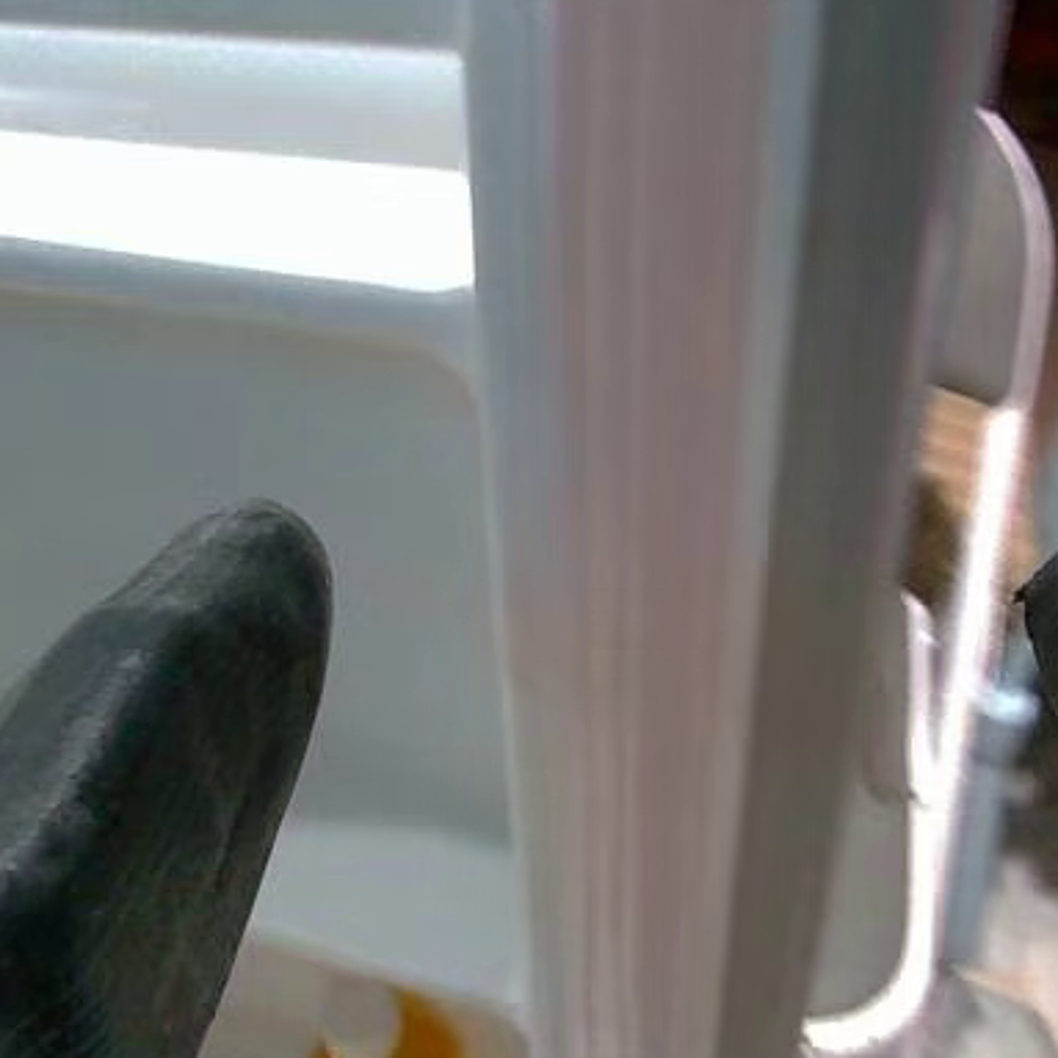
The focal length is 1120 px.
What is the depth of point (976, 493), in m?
0.694
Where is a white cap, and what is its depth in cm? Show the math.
Pixel: (360, 1015)
Endpoints: (321, 1026), (399, 1026)
Size in pixels = 399 - 321 = 78 px
Real size ~ 3.0 cm
Depth = focal length * real size / size in pixels = 1120 * 3.0 / 78 = 43.1 cm
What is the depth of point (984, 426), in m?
0.689
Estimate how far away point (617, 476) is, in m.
0.161
